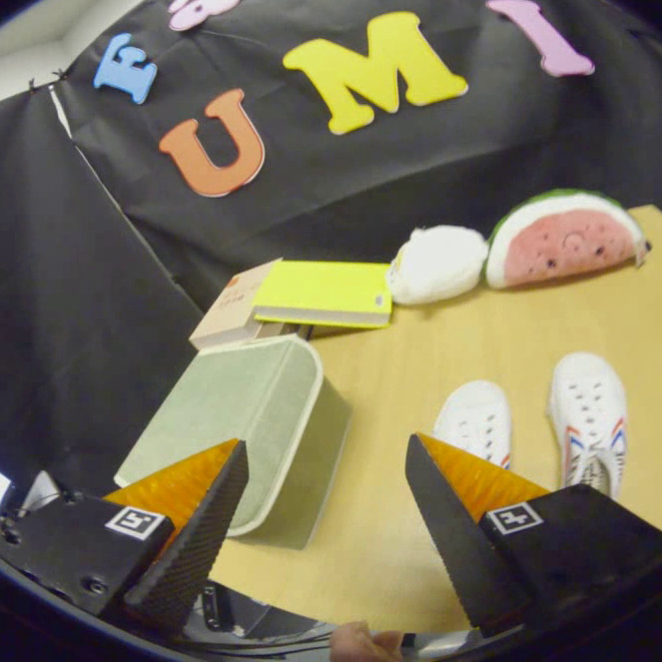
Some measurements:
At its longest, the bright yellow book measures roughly 23.9 centimetres.
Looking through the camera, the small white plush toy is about 48.6 centimetres away.
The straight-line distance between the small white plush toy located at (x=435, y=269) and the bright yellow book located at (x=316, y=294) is 21.1 centimetres.
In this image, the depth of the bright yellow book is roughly 56.4 centimetres.
